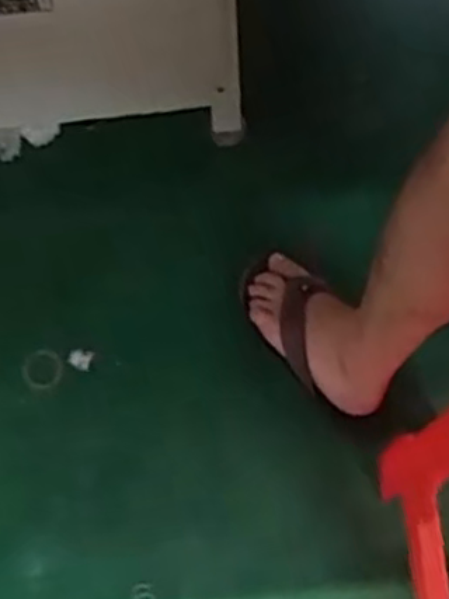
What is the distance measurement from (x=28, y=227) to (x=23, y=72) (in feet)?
0.83

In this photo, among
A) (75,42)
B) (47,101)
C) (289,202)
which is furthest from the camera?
(289,202)

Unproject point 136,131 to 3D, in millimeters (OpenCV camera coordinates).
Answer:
(-109, -210, 1086)

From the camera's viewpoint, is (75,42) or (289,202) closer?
(75,42)

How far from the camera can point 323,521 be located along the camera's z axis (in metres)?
0.94

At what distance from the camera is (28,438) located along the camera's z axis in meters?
1.03

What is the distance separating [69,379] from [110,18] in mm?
406

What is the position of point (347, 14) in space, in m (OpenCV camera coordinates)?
(0.145, -0.337, 1.017)

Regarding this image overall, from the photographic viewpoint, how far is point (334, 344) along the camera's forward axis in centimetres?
89.4

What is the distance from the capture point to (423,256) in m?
0.75

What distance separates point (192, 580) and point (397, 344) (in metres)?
0.33

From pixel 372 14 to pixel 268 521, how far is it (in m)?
0.60

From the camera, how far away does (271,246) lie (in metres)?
1.21

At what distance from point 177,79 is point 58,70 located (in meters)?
0.14

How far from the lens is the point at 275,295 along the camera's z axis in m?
1.02

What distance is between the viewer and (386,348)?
34.32 inches

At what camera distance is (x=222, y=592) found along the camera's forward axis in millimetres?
926

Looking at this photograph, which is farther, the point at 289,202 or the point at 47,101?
the point at 289,202

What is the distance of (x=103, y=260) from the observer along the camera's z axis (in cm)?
118.1

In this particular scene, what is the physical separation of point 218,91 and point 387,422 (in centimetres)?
43.7

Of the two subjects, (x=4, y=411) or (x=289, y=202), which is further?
(x=289, y=202)

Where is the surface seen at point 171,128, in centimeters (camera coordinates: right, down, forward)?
(-6.6, -21.5, 109.2)

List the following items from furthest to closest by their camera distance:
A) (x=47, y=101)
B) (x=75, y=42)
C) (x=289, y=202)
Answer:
(x=289, y=202)
(x=47, y=101)
(x=75, y=42)
